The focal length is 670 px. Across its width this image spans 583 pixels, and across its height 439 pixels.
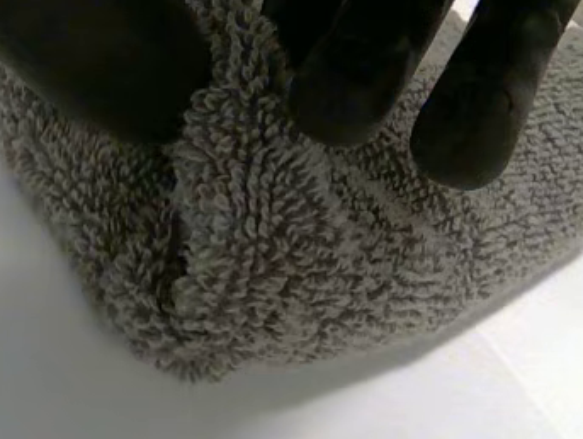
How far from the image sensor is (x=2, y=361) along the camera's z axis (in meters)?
0.109

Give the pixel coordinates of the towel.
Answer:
[395, 232]

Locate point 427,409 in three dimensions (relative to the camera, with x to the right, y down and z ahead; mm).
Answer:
(29, 40, 146)

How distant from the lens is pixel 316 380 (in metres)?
0.136

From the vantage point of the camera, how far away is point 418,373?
0.152m

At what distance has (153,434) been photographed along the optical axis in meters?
0.113

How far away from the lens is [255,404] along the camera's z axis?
12.5cm

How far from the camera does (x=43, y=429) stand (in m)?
0.105

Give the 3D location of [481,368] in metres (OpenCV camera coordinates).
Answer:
(0.045, 0.035, 0.163)

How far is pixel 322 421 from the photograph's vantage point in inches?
5.16

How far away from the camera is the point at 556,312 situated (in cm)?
20.0
